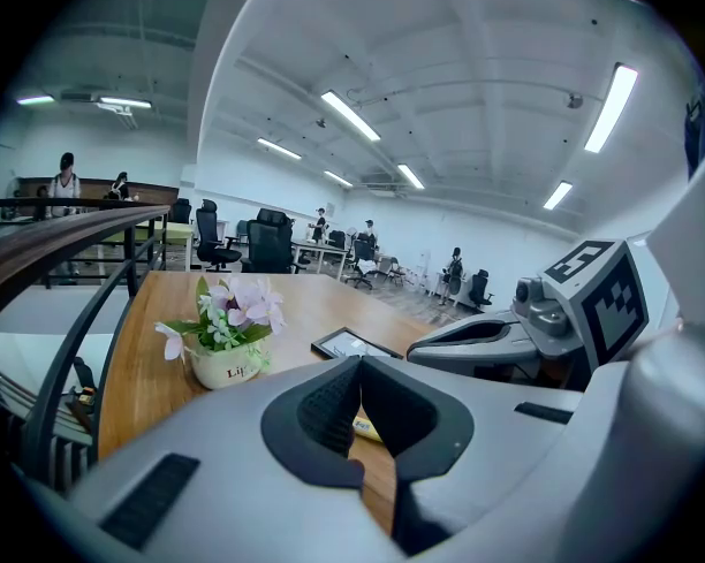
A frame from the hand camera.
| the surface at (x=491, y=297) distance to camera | 399cm. |
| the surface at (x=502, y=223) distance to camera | 385cm. |
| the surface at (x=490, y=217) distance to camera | 408cm. |
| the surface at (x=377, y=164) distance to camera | 464cm. |
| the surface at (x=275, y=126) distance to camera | 319cm. |
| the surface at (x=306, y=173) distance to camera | 540cm. |
